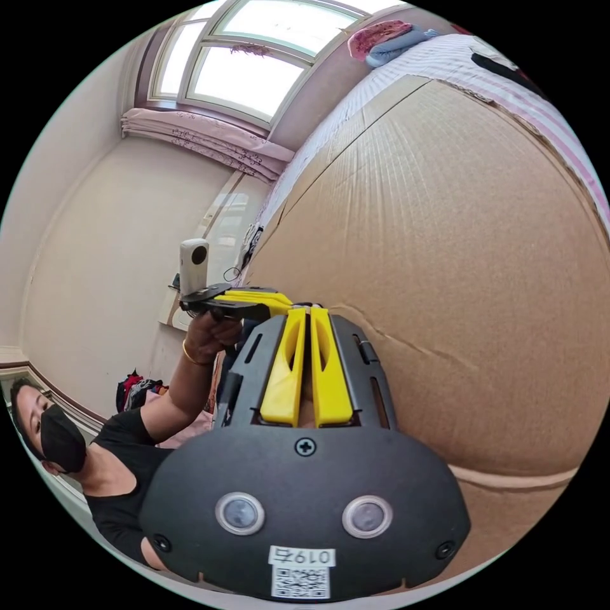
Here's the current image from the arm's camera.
nearer to lens (the spot at pixel [239, 187] / the spot at pixel [445, 351]): the spot at pixel [445, 351]
camera depth of the cardboard at [457, 241]: 94 millimeters
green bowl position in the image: can't see any green bowl
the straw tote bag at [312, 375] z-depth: straw tote bag not found
